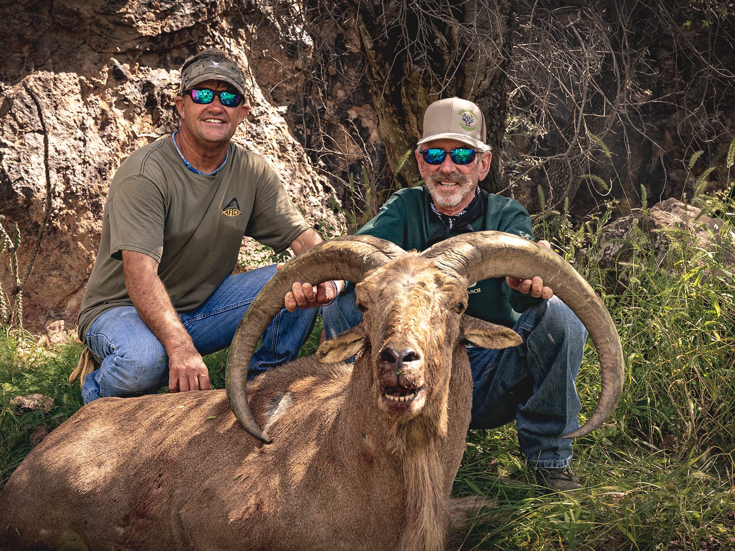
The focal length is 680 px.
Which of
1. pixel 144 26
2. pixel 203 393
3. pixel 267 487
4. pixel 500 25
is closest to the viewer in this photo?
pixel 267 487

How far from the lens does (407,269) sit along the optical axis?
327 cm

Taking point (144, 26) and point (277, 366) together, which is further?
point (144, 26)

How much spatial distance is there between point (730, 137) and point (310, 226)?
222 inches

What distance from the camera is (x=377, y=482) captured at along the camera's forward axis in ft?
10.8

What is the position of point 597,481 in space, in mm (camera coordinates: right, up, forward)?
(1356, -1218, 4013)

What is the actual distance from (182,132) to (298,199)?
2668 mm

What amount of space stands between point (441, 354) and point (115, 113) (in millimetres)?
5439

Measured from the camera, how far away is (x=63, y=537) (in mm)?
3949

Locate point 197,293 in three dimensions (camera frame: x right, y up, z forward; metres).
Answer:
(-1.31, -0.14, 5.22)

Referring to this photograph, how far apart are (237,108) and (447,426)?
3.05 m

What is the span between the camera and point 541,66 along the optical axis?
6.99m

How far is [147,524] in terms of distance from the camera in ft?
12.4

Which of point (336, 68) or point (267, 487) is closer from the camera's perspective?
point (267, 487)

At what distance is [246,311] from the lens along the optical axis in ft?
12.8

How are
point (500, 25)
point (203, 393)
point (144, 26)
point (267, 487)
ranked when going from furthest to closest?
point (144, 26) > point (500, 25) > point (203, 393) > point (267, 487)

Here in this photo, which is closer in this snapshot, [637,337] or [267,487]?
[267,487]

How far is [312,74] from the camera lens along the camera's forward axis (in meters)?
7.93

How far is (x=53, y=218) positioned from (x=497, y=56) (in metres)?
4.61

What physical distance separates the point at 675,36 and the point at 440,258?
5657 mm

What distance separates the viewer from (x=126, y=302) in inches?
197

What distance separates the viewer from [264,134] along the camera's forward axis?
782 cm

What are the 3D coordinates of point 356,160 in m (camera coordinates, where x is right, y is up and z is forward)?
(-0.14, 1.40, 8.30)
